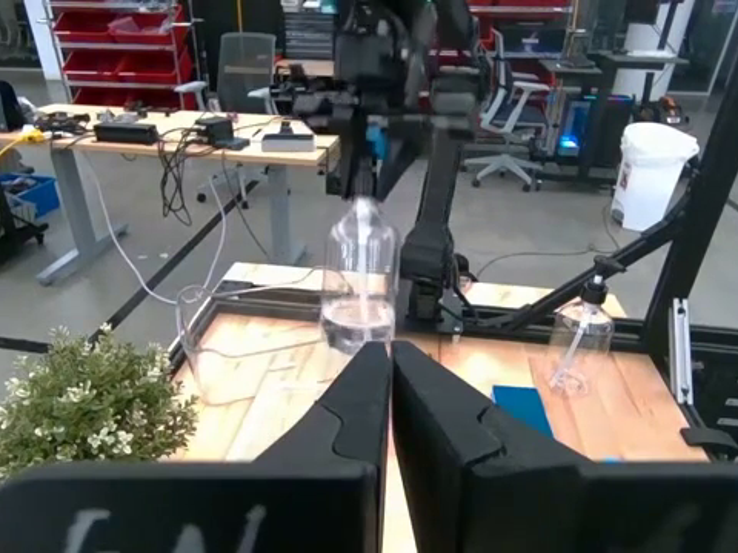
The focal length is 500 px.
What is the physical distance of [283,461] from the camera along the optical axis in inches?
2.27

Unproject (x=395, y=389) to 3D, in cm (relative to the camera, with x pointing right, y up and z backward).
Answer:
(0.5, -2.1, -9.2)

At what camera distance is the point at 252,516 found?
3.4 centimetres

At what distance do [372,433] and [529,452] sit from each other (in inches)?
0.77

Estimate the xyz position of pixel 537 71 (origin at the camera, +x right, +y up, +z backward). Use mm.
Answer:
(1269, 1555, -3831)

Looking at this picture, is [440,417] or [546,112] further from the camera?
[546,112]

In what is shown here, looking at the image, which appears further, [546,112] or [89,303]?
[546,112]

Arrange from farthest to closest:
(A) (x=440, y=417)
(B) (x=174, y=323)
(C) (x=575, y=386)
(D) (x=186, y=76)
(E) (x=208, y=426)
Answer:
(D) (x=186, y=76) > (B) (x=174, y=323) > (C) (x=575, y=386) > (E) (x=208, y=426) > (A) (x=440, y=417)

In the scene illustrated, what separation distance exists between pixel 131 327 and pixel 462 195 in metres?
2.49

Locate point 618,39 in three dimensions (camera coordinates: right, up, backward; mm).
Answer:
(1787, 1704, -3644)

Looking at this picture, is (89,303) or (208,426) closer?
(208,426)

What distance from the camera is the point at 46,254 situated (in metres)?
2.83

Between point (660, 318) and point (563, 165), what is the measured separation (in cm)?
342.9

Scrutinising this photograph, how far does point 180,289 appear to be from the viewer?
2.55m

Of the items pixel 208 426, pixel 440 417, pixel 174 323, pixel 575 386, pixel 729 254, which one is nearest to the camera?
pixel 440 417

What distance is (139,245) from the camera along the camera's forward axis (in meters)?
2.96

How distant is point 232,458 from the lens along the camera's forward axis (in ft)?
1.97

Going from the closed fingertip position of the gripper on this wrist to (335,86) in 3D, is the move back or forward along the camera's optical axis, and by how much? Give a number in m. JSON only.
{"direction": "forward", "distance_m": 0.376}

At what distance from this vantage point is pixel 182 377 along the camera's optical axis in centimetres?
72.0

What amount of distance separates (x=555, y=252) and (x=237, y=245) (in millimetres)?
1903

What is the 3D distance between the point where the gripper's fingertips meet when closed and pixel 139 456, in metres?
0.40

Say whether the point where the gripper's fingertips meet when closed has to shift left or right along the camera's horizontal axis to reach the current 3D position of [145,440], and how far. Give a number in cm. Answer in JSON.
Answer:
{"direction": "left", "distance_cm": 20.5}

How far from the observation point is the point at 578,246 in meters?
3.08

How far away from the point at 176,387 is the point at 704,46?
16.236 feet

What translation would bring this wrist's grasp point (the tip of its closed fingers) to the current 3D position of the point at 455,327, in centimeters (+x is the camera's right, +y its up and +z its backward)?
(13.4, -6.3, -70.4)

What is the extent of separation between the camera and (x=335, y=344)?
0.49 m

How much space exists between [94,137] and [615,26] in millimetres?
3515
